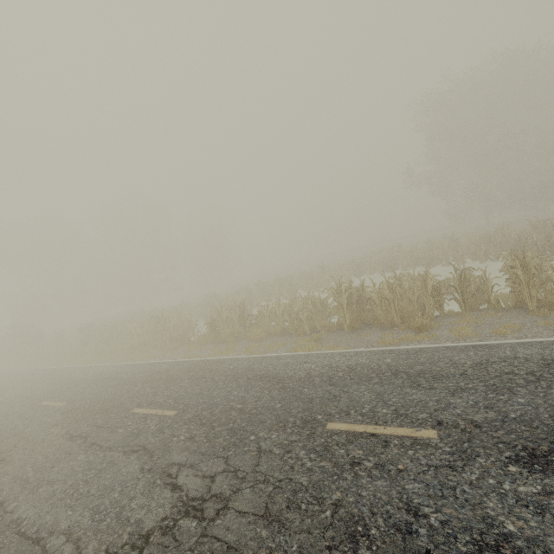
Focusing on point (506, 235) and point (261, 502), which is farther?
point (506, 235)

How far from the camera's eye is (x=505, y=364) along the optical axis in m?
5.57

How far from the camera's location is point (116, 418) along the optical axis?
7.64 m

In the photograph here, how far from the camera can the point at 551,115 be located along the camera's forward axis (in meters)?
28.9

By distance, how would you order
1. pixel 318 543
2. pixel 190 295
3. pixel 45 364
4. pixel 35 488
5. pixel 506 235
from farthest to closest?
pixel 190 295, pixel 45 364, pixel 506 235, pixel 35 488, pixel 318 543

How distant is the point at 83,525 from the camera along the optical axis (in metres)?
4.32

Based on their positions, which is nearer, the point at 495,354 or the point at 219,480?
the point at 219,480

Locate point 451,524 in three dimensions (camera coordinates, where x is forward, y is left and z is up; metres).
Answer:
(2.97, -1.87, -2.65)

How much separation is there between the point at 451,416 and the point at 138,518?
5102mm

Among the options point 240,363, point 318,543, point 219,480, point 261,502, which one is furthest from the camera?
point 240,363

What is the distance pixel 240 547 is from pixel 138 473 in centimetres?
283

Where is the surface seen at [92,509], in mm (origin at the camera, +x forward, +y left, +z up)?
(4598, 3067, -3858)

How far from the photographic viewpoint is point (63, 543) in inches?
162

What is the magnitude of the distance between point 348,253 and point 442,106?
87.1ft

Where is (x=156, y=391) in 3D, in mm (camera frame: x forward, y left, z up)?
(8844, 3855, -3662)

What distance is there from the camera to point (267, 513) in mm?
3672

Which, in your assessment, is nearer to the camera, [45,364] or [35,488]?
[35,488]

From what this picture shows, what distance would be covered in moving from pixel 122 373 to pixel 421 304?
12.8m

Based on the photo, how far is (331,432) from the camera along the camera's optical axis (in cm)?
485

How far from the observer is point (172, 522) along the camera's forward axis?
12.9ft
